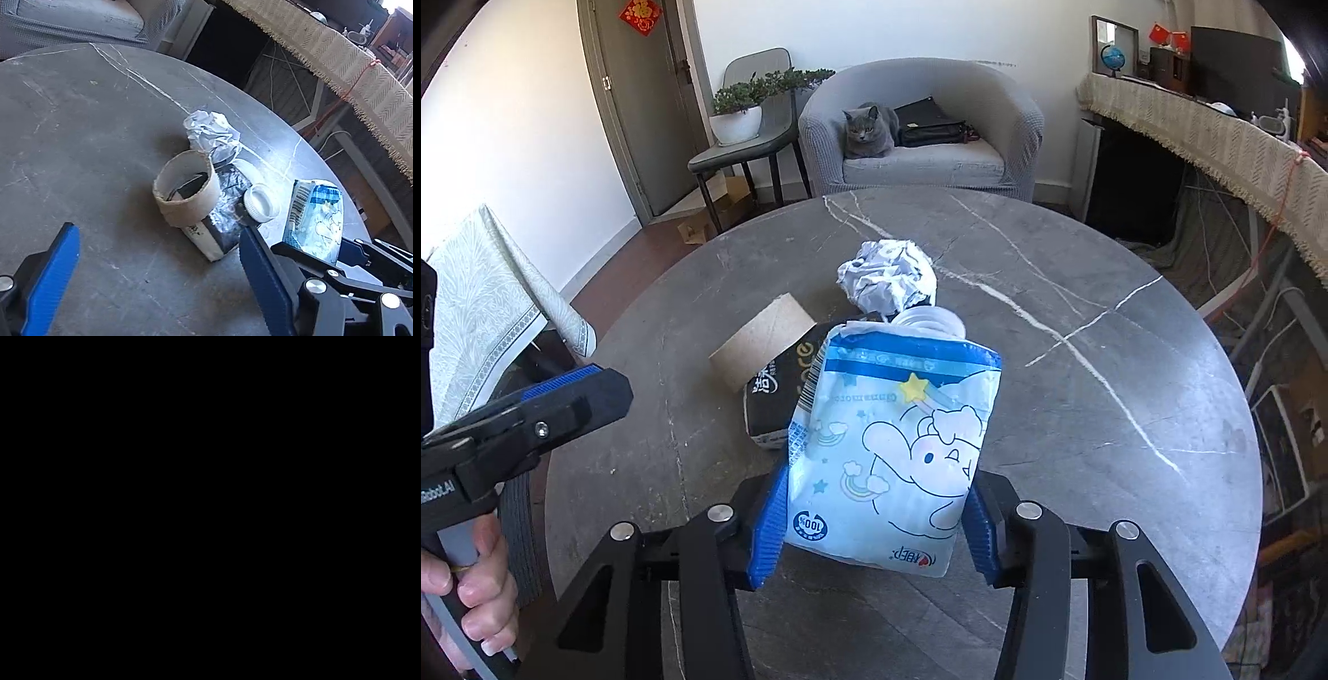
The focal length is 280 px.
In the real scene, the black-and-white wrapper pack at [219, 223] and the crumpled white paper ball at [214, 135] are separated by 0.087 meters, point to point.
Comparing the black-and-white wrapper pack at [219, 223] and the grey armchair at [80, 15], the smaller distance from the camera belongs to the black-and-white wrapper pack.
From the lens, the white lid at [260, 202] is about 0.216 meters away.
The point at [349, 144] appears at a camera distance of 1.114 meters.
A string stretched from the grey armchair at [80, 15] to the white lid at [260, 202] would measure 0.918 meters.
